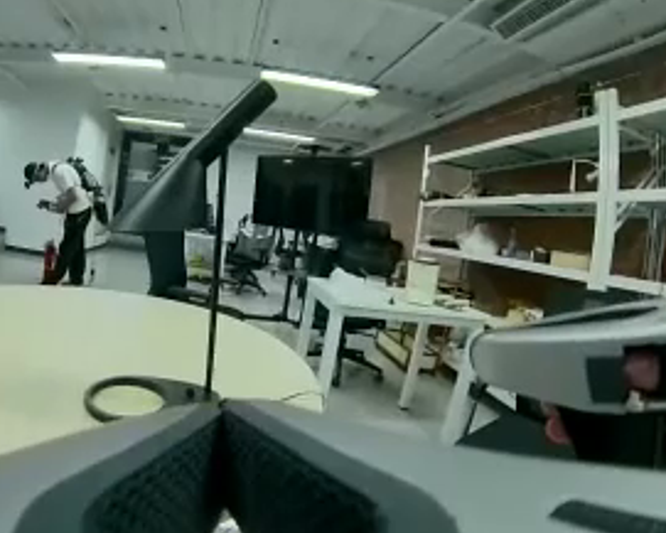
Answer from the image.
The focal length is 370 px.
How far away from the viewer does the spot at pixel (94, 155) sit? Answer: Approximately 454.7 centimeters
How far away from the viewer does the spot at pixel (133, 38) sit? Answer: Approximately 329.6 centimeters
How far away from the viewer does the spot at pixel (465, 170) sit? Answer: Approximately 419.3 centimeters
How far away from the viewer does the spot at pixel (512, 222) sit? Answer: Approximately 351.7 centimeters
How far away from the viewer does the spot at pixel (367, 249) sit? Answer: Approximately 311.5 centimeters
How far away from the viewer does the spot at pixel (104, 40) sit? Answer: Approximately 330.1 centimeters
